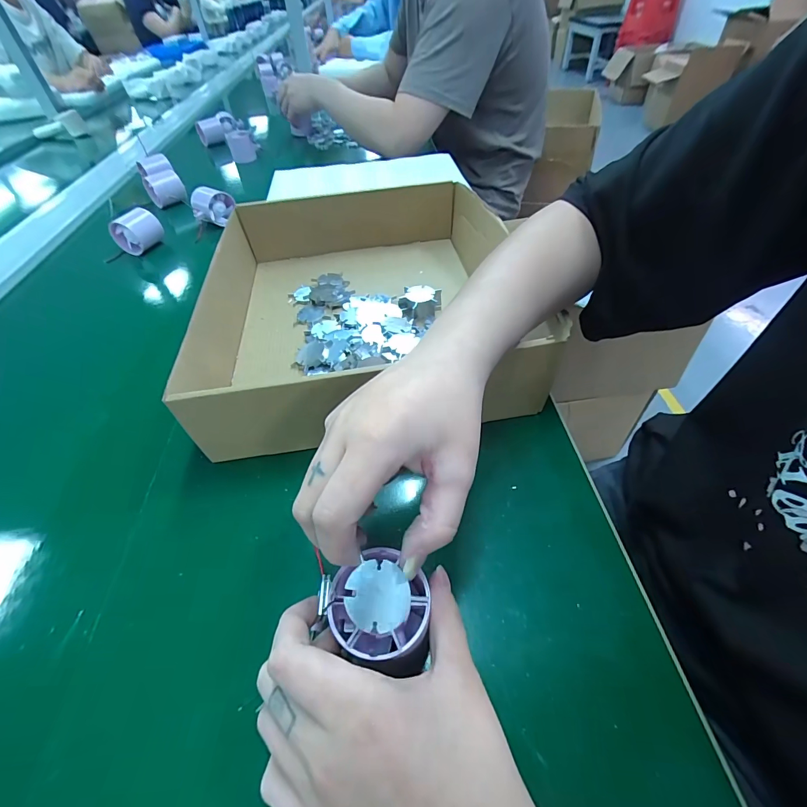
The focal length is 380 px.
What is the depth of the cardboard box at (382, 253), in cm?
41.8
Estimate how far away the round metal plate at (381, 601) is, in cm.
18.9
